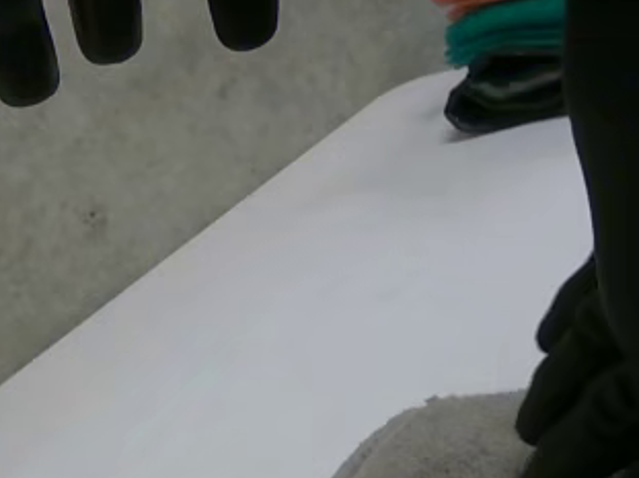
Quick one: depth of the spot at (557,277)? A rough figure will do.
around 43 centimeters
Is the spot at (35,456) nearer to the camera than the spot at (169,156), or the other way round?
the spot at (35,456)
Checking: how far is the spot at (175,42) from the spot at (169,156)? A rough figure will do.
around 12 centimeters
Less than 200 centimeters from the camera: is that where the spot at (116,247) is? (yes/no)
yes
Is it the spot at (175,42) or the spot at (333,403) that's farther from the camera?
the spot at (175,42)
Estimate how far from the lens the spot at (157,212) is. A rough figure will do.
around 79 centimeters
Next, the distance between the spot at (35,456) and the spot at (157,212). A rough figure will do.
around 33 centimeters
